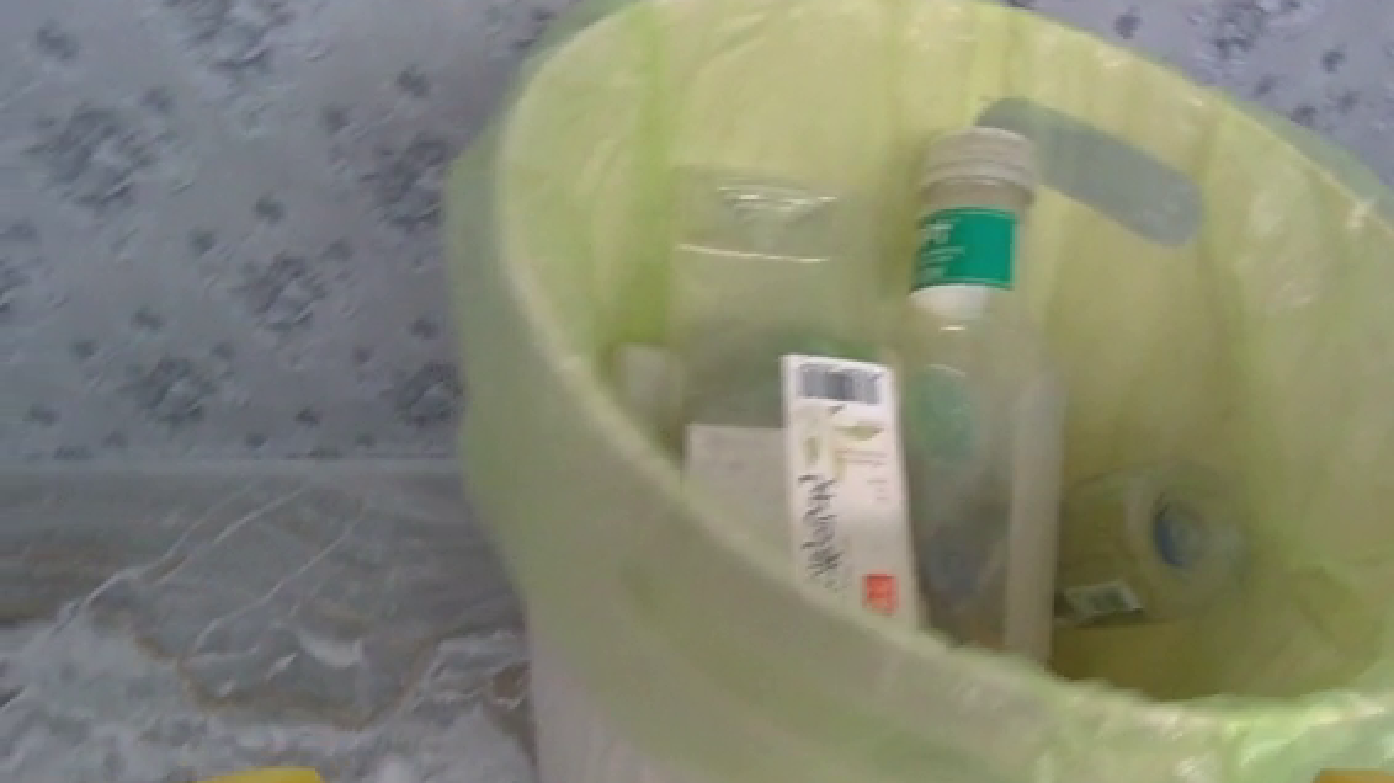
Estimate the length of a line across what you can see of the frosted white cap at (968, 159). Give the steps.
Physical size ≈ 3.8 cm
Endpoints: (926, 154), (1036, 167)
Size in pixels = sqrt((1036 - 926)^2 + (167 - 154)^2) = 111 px
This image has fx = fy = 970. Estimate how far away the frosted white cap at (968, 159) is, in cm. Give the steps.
Distance from the camera = focal length * physical size / size in pixels = 970 * 3.8 / 111 = 33.2 cm
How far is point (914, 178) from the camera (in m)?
0.358
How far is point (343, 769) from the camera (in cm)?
40.3
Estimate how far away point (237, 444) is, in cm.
49.4
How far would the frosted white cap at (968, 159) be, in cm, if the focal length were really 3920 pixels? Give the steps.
Distance from the camera = focal length * physical size / size in pixels = 3920 * 3.8 / 111 = 134.2 cm
